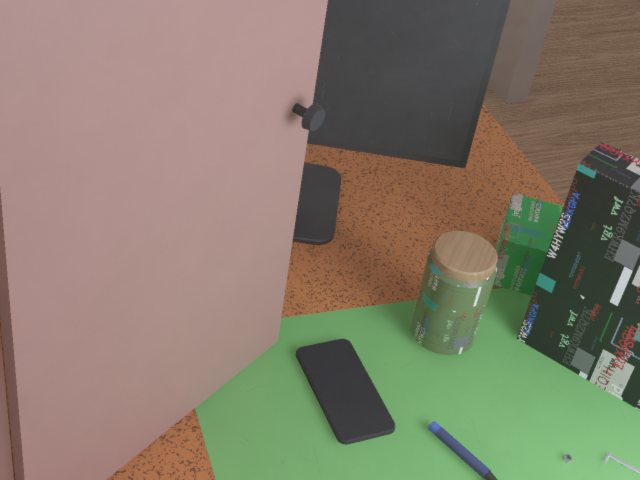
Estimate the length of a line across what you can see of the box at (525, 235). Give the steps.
Real size ≈ 12.9 cm
Edges: (509, 289), (537, 199)
Size in the image = √((537 - 509)² + (289 - 199)²) = 94 px
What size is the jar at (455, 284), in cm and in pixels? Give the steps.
Real size ≈ 15.4 cm
Edges: (434, 352), (471, 233)
Size in the image = √((471 - 434)² + (352 - 233)²) = 125 px
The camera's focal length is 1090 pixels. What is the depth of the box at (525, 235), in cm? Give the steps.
Depth = focal length · real size / size in the image = 1090 · 12.9 / 94 = 149.6 cm
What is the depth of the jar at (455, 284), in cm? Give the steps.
Depth = focal length · real size / size in the image = 1090 · 15.4 / 125 = 134.3 cm
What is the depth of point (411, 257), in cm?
147.7
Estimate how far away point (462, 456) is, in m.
1.219
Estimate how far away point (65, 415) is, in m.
1.013
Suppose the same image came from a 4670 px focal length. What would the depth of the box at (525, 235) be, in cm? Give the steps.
Depth = focal length · real size / size in the image = 4670 · 12.9 / 94 = 640.9 cm
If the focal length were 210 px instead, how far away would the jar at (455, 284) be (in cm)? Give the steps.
Depth = focal length · real size / size in the image = 210 · 15.4 / 125 = 25.9 cm
